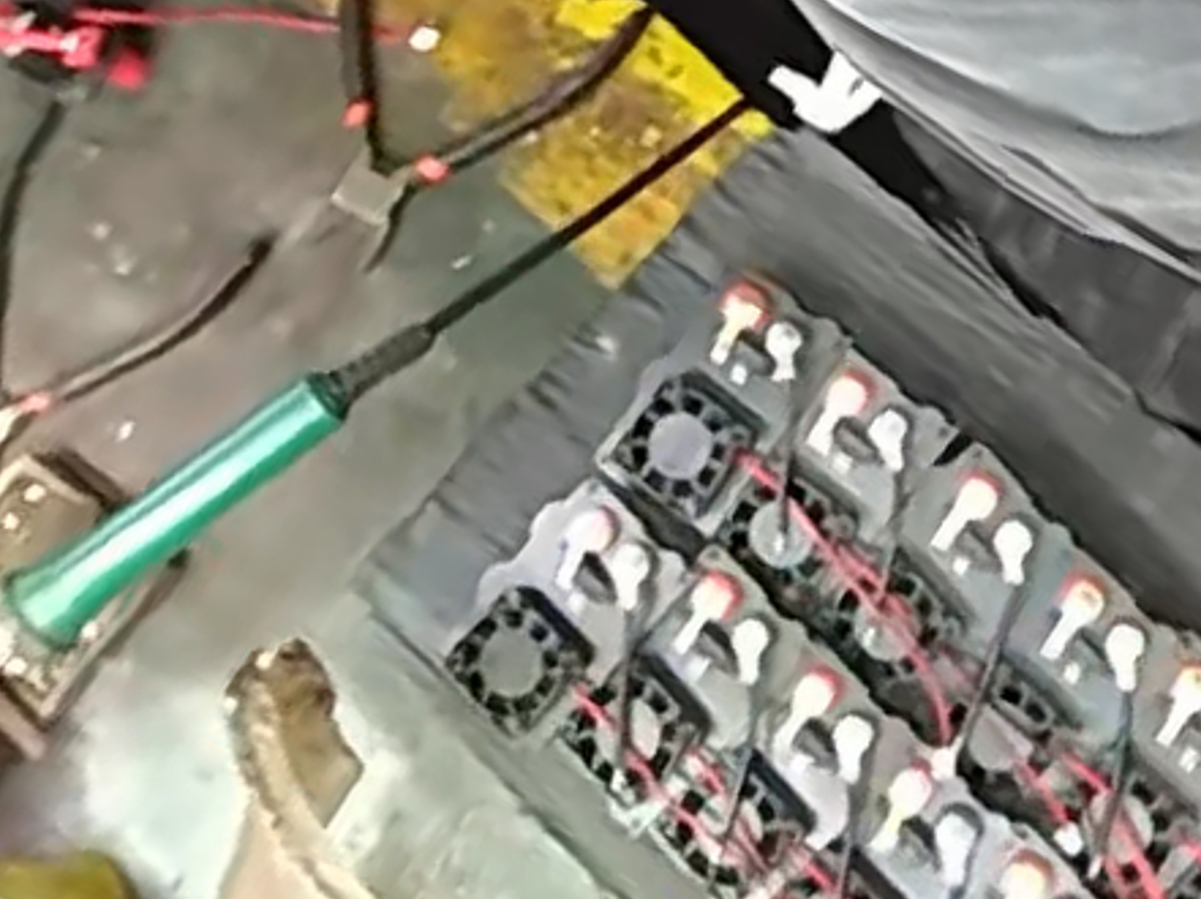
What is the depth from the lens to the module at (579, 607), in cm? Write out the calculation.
Edge pixels: (639, 516), (479, 707)
Physical size parallel to the image plane ≈ 9.0 cm
Size in the image = √((639 - 479)² + (707 - 516)²) = 249 px
Focal length ≈ 1670 px
Depth = focal length · physical size / size in the image = 1670 · 9.0 / 249 = 60.4 cm
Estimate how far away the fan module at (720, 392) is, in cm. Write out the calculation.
Edge pixels: (799, 301), (647, 506)
Physical size parallel to the image plane ≈ 9.4 cm
Size in the image = √((799 - 647)² + (506 - 301)²) = 255 px
Depth = focal length · physical size / size in the image = 1670 · 9.4 / 255 = 61.6 cm
